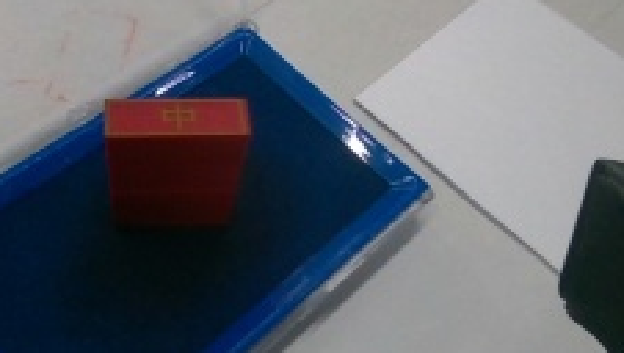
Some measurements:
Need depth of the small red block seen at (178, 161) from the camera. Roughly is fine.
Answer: 14 centimeters
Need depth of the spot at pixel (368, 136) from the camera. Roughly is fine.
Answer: 19 centimeters
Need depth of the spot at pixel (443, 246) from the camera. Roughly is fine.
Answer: 20 centimeters
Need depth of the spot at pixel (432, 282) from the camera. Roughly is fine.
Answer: 19 centimeters
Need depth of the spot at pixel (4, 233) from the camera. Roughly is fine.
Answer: 15 centimeters
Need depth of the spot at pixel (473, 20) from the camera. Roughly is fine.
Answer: 26 centimeters
